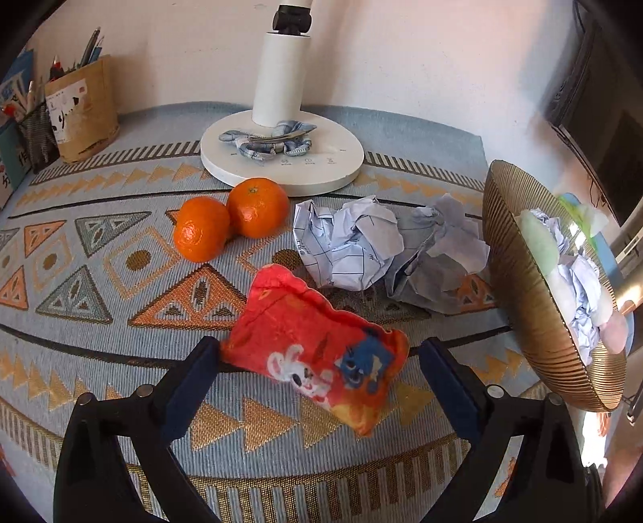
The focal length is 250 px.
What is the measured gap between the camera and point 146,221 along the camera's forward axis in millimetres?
148

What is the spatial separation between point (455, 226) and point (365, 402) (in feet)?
0.367

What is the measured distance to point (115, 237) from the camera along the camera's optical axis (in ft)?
0.444

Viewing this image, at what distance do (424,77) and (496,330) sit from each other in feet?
1.055

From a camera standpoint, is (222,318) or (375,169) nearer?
(222,318)

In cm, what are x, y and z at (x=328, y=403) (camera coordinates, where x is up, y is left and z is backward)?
(-5.8, -0.4, -9.5)

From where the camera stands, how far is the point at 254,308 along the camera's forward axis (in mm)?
113

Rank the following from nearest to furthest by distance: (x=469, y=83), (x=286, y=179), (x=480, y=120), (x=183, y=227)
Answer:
(x=183, y=227) → (x=286, y=179) → (x=469, y=83) → (x=480, y=120)

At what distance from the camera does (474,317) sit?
0.160 m

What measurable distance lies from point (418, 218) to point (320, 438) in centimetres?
13.1

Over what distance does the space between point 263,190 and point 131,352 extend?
12.2 centimetres

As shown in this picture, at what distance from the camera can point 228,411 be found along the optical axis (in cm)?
9.9

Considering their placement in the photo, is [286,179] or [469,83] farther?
[469,83]

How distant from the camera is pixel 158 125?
0.223m

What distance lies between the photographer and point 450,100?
26.7cm

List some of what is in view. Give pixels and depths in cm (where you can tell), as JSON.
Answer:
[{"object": "red cartoon-printed pouch", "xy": [314, 350], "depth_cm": 10.1}, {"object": "patterned table", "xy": [100, 361]}]

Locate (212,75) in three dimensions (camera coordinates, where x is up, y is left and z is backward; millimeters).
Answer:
(239, 131, -215)

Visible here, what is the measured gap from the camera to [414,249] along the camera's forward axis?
13.6 cm
